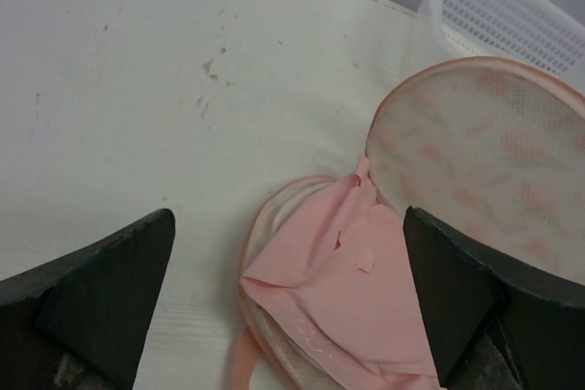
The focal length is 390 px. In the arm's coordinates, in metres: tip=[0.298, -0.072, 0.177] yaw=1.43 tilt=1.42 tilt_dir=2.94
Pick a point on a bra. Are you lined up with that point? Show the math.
Bra: pixel (289, 220)
Where the gripper would land, going straight down: (207, 301)
Error right in the picture ≈ 0.044 m
Error up in the picture ≈ 0.052 m
Picture right, in the arm's axes = (cos(yaw), sin(yaw)) = (cos(1.43), sin(1.43)) = (0.140, 0.990)
Picture up, in the arm's axes = (-sin(yaw), cos(yaw)) = (-0.990, 0.140)
Move = error right × picture right + error up × picture up = 0.044 × (0.140, 0.990) + 0.052 × (-0.990, 0.140) = (-0.045, 0.051) m
New position = tip + move = (0.298, -0.072) + (-0.045, 0.051) = (0.253, -0.021) m
Length of the move = √((-0.045)² + 0.051²) = 0.068 m
Lined up (within 0.02 m)? 0.068 ≥ 0.02, so no
